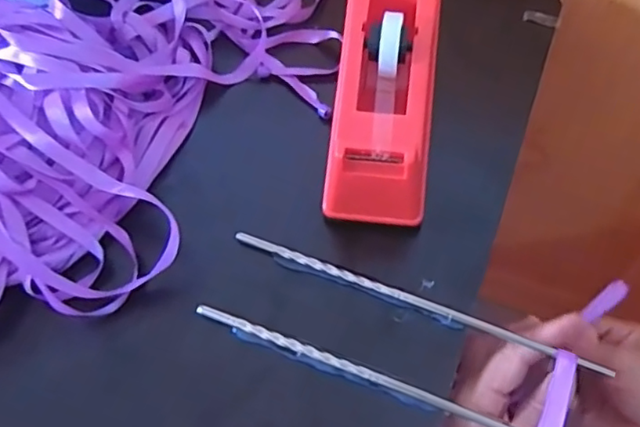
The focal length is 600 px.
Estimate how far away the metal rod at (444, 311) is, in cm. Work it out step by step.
Edge pixels: (234, 235), (613, 377)
Real size ~ 23.1 cm
Apparent size = sqrt((613 - 234)**2 + (377 - 235)**2) = 405 px
Distance = focal length * real size / apparent size = 600 * 23.1 / 405 = 34.2 cm
